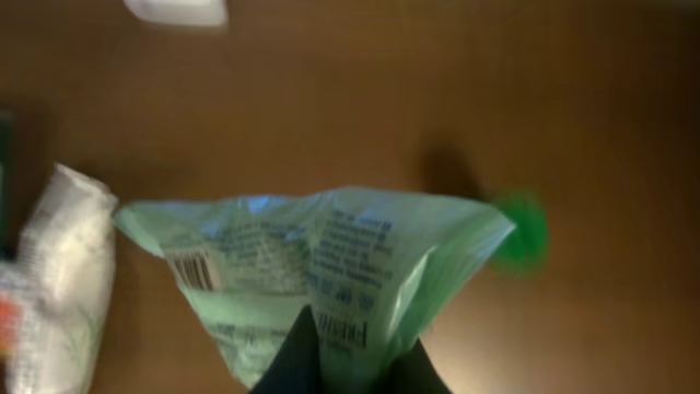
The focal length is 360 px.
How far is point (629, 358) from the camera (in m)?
0.443
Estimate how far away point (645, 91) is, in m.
0.478
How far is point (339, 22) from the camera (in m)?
0.398
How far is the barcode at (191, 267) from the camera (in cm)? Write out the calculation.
Actual span ≈ 1.3 cm
Edges: (186, 253), (201, 289)
Span in the image = √((201 − 186)² + (289 − 253)²) = 39 px
Distance from the camera = focal length × actual span ÷ span in the image = 360 × 1.3 ÷ 39 = 12.0 cm
